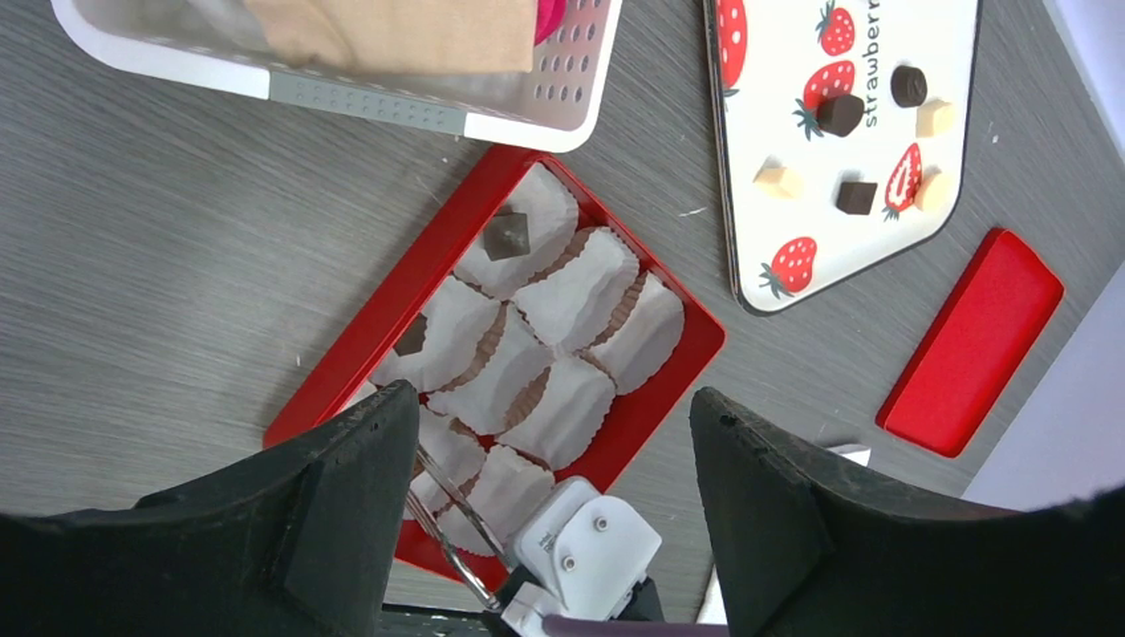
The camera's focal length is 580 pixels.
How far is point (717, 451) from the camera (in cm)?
12.2
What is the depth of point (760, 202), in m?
0.450
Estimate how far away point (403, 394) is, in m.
0.136
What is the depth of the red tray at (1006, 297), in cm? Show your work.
Real span ~ 25.4 cm
Edges: (915, 444), (1032, 253)
Apparent span = sqrt((1032 - 915)**2 + (444 - 253)**2) = 224 px
Depth = focal length * real span / apparent span = 580 * 25.4 / 224 = 65.8 cm
